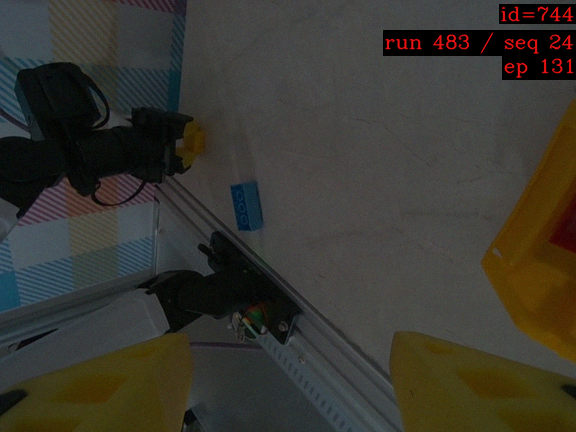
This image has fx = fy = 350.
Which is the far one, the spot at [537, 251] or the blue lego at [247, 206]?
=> The blue lego at [247, 206].
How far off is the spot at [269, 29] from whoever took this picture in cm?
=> 39.9 cm.
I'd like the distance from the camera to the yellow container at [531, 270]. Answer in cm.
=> 23.7 cm.
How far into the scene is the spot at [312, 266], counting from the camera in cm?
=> 42.6 cm.
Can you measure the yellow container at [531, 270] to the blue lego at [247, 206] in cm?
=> 31.3 cm.
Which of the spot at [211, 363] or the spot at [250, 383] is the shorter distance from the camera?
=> The spot at [250, 383].
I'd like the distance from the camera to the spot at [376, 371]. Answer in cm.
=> 38.6 cm.
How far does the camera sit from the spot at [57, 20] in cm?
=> 46.7 cm.
